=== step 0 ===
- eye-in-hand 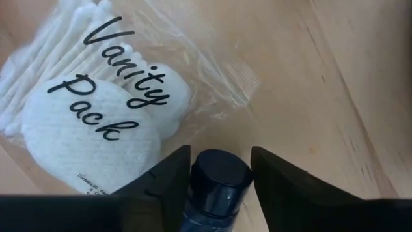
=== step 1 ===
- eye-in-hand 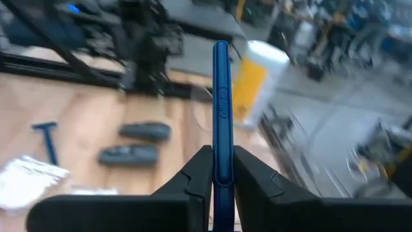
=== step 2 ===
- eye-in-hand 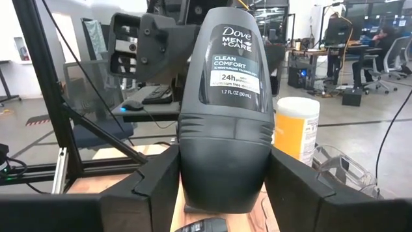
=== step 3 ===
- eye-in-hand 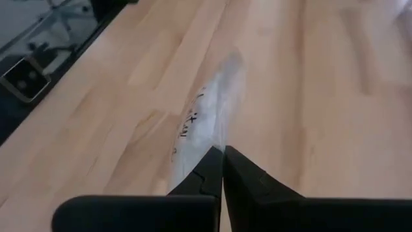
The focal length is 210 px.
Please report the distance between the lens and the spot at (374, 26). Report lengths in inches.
12.9 inches
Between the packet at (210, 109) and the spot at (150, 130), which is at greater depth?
The spot at (150, 130)
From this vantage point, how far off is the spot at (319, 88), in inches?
10.4 inches
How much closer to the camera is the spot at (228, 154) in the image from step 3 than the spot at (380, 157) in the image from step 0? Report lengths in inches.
0.9 inches
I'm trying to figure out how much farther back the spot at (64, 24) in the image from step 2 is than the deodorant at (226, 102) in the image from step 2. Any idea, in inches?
151.7 inches
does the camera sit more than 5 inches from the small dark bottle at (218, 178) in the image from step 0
No
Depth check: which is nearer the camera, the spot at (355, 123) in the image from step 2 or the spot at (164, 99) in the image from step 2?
The spot at (164, 99) in the image from step 2
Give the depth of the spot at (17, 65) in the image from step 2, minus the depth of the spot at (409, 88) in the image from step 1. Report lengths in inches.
-34.9 inches
